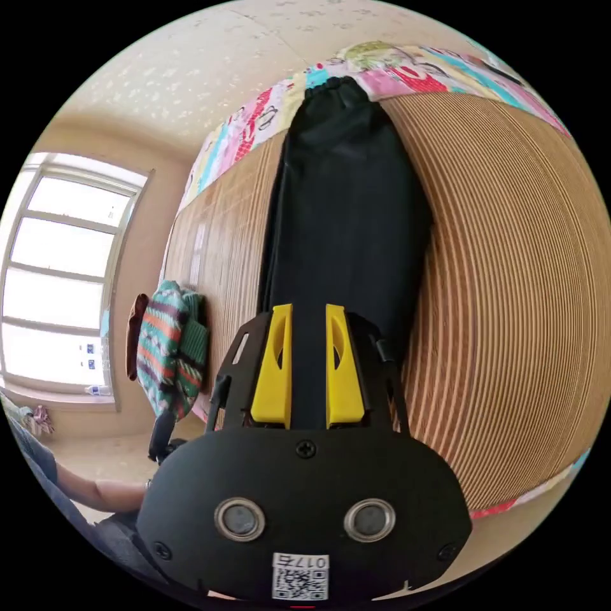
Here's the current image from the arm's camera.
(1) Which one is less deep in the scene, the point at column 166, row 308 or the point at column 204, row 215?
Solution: point at column 166, row 308
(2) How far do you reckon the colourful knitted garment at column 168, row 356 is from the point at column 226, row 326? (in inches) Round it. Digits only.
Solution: 7
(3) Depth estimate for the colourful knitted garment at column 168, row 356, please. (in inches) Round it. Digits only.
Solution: 15
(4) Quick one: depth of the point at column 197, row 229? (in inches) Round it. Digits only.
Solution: 22
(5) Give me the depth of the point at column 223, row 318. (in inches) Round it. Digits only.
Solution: 17
